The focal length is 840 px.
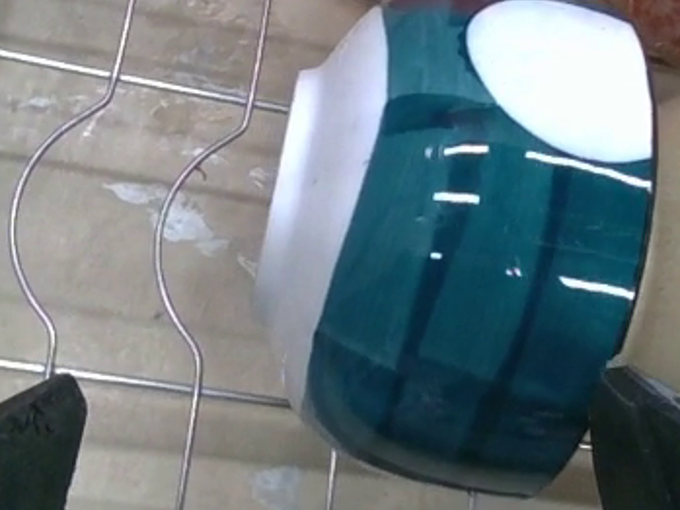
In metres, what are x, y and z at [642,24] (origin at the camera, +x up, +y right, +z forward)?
(0.063, 0.083, 0.223)

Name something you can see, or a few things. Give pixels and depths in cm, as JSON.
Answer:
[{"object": "teal bowl", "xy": [470, 257], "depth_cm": 13.8}]

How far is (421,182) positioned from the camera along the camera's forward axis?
140 millimetres

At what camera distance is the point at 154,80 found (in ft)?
0.929

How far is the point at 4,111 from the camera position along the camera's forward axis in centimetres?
27.6

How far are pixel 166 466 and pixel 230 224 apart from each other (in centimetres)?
7.8

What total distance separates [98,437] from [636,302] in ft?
0.586

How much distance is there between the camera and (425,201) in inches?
5.50

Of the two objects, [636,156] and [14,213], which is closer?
[636,156]

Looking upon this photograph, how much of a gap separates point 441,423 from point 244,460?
0.423 ft

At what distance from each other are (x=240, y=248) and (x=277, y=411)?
5.4 cm

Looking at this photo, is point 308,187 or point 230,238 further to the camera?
point 230,238

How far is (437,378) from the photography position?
0.144 meters

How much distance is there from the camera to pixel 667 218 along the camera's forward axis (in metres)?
0.160

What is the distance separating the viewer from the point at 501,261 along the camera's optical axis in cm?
13.8

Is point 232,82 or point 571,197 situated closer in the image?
point 571,197

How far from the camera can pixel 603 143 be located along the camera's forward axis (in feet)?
0.458

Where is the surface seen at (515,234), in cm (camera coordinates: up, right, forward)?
(0.3, 2.9, 13.7)
